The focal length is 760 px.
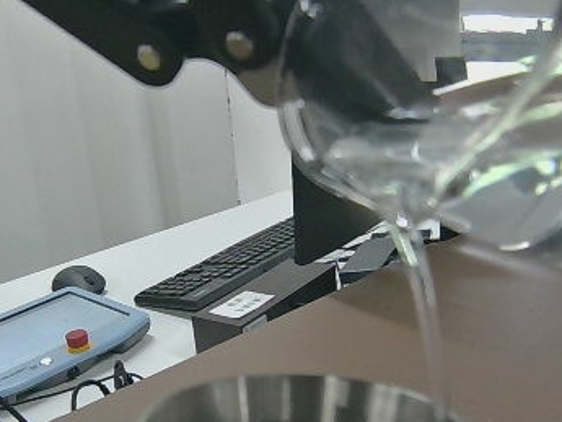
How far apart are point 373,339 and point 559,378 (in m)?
0.179

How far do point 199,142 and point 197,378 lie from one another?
183.9 cm

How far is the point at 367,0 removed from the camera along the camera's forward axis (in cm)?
13.1

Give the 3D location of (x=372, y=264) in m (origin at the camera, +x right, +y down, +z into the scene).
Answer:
(0.130, 0.077, 1.091)

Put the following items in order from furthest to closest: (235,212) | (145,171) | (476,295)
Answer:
(145,171) > (235,212) > (476,295)

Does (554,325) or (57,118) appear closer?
(554,325)

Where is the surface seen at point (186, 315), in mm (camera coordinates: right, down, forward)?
(-140, 155, 1110)

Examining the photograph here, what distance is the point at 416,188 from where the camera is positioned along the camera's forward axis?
0.443 ft

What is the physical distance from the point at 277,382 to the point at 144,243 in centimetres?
138.1

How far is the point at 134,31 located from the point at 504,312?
722mm

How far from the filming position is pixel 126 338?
0.995 metres

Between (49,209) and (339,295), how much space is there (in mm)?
2074

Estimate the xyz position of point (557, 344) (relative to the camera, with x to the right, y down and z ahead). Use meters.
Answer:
(0.261, 0.127, 0.727)

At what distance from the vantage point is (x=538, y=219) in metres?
0.137

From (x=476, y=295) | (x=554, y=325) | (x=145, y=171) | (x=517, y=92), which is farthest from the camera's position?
(x=145, y=171)

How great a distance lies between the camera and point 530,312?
80.0cm

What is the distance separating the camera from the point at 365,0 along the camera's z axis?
0.430 ft

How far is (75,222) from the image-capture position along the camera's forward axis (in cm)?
282.4

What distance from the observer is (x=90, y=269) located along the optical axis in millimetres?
1266

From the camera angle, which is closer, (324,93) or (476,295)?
(324,93)

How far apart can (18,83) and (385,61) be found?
2679 millimetres

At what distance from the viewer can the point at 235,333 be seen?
0.914 metres

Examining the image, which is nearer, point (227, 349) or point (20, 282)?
point (227, 349)
